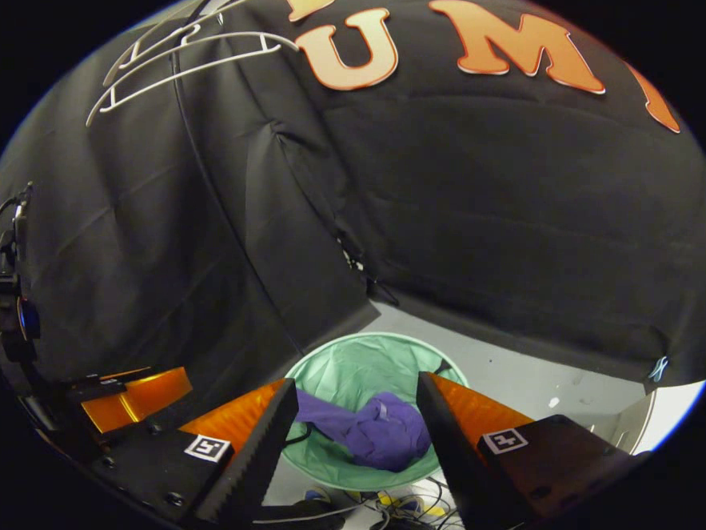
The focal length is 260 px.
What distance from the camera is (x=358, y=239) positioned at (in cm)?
91.2

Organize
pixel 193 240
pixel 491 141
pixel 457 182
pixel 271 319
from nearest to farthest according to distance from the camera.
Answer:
pixel 491 141 → pixel 457 182 → pixel 193 240 → pixel 271 319

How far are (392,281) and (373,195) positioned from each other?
375 millimetres

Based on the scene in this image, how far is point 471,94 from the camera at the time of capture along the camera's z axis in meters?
0.42

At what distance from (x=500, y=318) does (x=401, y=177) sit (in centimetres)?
61.7

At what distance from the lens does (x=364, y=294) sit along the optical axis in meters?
1.09

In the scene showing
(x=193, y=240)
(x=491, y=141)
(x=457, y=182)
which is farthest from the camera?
(x=193, y=240)

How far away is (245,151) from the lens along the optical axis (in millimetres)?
789

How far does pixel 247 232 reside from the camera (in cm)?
86.1

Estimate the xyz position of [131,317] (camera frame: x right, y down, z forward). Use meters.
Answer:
(-0.731, 0.186, 0.592)

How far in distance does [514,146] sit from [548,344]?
75.2 cm

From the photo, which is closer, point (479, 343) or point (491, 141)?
point (491, 141)

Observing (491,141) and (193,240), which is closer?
(491,141)

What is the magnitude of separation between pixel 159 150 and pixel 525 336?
56.90 inches

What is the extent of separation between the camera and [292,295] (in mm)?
996

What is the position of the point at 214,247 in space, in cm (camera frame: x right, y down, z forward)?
(-48.0, -7.2, 80.0)

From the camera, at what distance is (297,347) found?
3.521 feet

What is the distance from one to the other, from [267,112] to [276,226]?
1.646 feet

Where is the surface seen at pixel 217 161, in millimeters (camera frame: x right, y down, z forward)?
(-462, -411, 731)

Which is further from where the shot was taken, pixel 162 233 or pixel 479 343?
pixel 479 343

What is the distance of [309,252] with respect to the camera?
0.98 meters

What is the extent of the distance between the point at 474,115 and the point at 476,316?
725mm

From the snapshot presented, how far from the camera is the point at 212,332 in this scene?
0.83m
